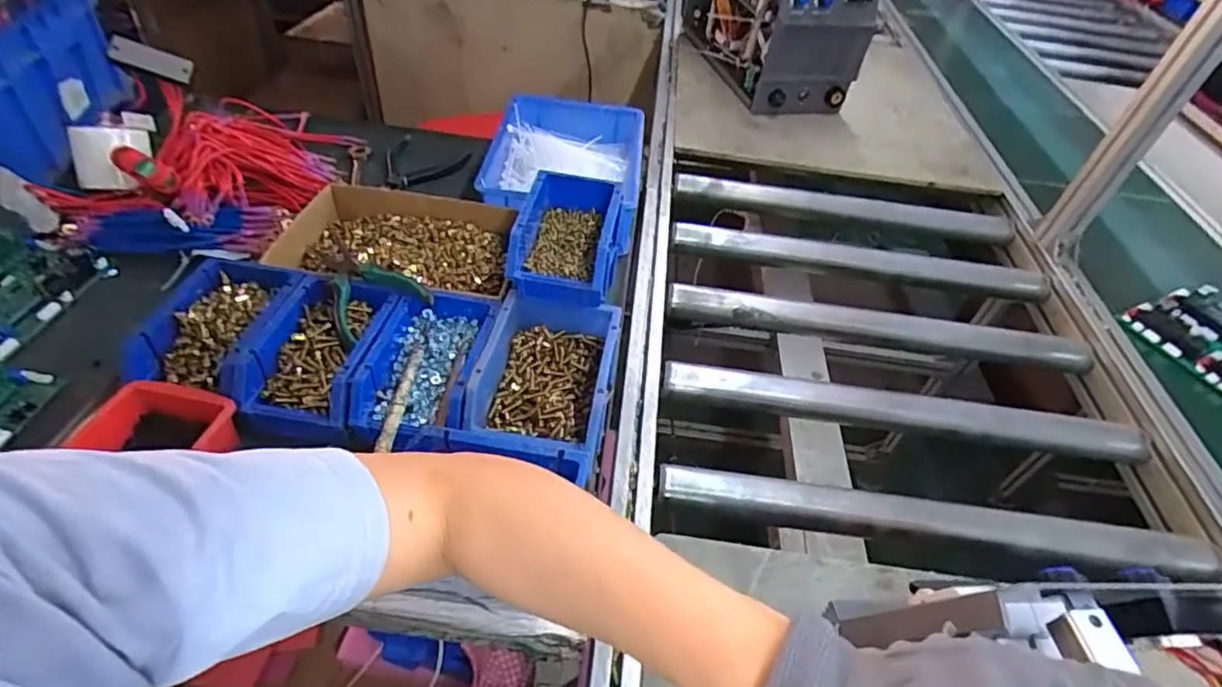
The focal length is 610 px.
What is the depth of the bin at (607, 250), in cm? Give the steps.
Edge pixels: (573, 176), (551, 300)
Real size ≈ 13.9 cm
Apparent size = sqrt((573 - 551)^2 + (300 - 176)^2) = 126 px
Distance = focal length * real size / apparent size = 610 * 13.9 / 126 = 67.3 cm
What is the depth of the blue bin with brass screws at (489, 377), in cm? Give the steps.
Edge pixels: (613, 305), (563, 477)
Real size ≈ 17.3 cm
Apparent size = sqrt((613 - 563)^2 + (477 - 305)^2) = 179 px
Distance = focal length * real size / apparent size = 610 * 17.3 / 179 = 59.0 cm
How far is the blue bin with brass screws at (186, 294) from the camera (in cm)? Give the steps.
Edge pixels: (121, 378), (304, 274)
Real size ≈ 20.8 cm
Apparent size = sqrt((304 - 121)^2 + (378 - 274)^2) = 210 px
Distance = focal length * real size / apparent size = 610 * 20.8 / 210 = 60.4 cm
